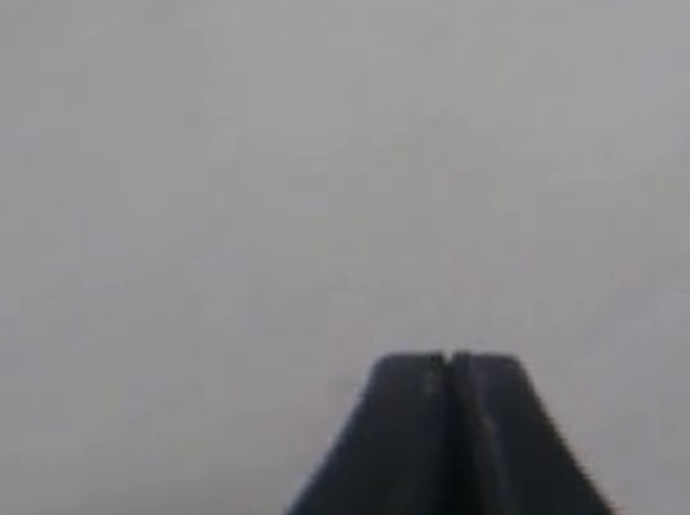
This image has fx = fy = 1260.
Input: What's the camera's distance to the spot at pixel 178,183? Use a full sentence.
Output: In this image, the depth of the spot at pixel 178,183 is roughly 0.147 meters.
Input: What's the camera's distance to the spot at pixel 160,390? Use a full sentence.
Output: In this image, the depth of the spot at pixel 160,390 is roughly 0.145 meters.
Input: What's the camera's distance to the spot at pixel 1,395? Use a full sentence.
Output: In this image, the depth of the spot at pixel 1,395 is roughly 0.145 meters.
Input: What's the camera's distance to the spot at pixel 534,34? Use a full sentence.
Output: In this image, the depth of the spot at pixel 534,34 is roughly 0.149 meters.
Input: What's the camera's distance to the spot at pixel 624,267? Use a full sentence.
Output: In this image, the depth of the spot at pixel 624,267 is roughly 0.146 meters.
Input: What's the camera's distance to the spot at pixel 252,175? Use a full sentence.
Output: In this image, the depth of the spot at pixel 252,175 is roughly 0.147 meters.
